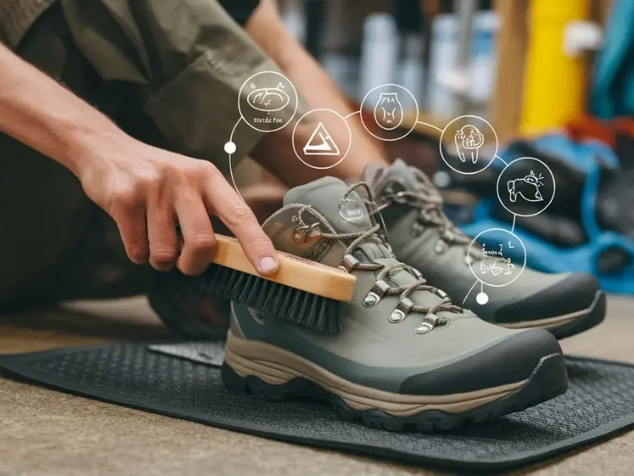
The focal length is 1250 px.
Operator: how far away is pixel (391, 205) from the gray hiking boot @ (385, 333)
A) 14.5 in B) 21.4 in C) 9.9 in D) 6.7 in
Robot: D
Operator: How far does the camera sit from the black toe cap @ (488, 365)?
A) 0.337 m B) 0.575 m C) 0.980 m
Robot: C
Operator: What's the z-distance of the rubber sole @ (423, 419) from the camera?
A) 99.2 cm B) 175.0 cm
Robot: A
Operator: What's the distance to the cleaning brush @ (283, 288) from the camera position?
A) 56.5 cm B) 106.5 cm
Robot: B
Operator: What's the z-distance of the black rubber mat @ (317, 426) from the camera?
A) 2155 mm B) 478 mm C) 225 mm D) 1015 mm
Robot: D
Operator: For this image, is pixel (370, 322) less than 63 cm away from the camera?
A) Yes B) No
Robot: B
